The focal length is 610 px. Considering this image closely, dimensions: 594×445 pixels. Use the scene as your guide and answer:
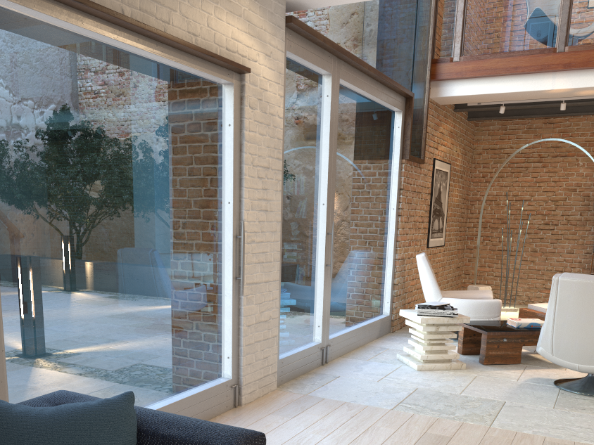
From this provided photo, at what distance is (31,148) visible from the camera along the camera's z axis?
9.36ft

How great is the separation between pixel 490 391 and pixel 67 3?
159 inches

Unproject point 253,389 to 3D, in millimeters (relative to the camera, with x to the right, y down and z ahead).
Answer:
(-328, 1238, 4453)

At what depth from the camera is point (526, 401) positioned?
469 cm

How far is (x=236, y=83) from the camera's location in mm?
4267

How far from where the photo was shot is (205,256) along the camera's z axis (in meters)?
4.06

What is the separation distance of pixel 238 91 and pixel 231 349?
1721 millimetres

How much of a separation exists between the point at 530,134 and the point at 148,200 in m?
8.33

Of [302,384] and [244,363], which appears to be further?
[302,384]

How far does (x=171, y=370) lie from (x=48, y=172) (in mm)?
1442

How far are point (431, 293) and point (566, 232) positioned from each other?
417 centimetres

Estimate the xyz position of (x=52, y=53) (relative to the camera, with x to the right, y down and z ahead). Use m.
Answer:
(-1.11, -0.75, 2.98)

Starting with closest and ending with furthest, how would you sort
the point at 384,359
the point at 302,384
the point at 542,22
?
1. the point at 302,384
2. the point at 384,359
3. the point at 542,22

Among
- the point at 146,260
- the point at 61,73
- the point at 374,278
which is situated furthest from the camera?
the point at 374,278

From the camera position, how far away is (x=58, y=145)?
2.99 meters

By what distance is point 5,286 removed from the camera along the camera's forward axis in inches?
106

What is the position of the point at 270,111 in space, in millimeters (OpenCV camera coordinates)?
(-189, -765, 4601)

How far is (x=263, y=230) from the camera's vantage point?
4.55 metres

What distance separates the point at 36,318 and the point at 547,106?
783 centimetres

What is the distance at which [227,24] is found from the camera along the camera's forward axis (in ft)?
13.4

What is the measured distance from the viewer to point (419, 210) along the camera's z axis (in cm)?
816

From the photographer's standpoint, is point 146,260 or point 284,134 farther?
point 284,134

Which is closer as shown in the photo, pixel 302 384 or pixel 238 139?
pixel 238 139
